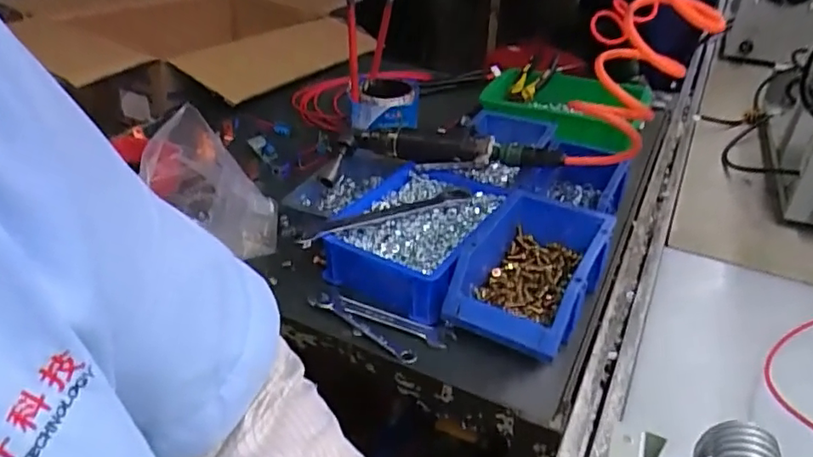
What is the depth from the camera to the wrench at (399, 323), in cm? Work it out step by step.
Opposite edges: (342, 308), (456, 341)
Actual size across the view: about 11.6 cm
Size in pixels = sqrt((456 - 342)^2 + (341 - 308)^2) = 119 px
Focal length: about 570 px
Distance from the camera = focal length * actual size / size in pixels = 570 * 11.6 / 119 = 55.6 cm
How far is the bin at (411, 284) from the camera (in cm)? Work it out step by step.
Opposite edges: (447, 171), (373, 306)
Actual size across the view: about 17.2 cm
Size in pixels = sqrt((447 - 373)^2 + (306 - 171)^2) = 154 px
Distance from the camera = focal length * actual size / size in pixels = 570 * 17.2 / 154 = 63.7 cm
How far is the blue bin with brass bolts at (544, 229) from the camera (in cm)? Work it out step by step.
Opposite edges: (556, 201), (498, 343)
Actual size across the view: about 15.4 cm
Size in pixels = sqrt((556 - 498)^2 + (343 - 201)^2) = 153 px
Distance from the camera = focal length * actual size / size in pixels = 570 * 15.4 / 153 = 57.4 cm
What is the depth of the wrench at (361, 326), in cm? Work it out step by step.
Opposite edges: (314, 296), (416, 360)
Actual size across the view: about 11.8 cm
Size in pixels = sqrt((416 - 314)^2 + (360 - 296)^2) = 120 px
Distance from the camera = focal length * actual size / size in pixels = 570 * 11.8 / 120 = 56.0 cm
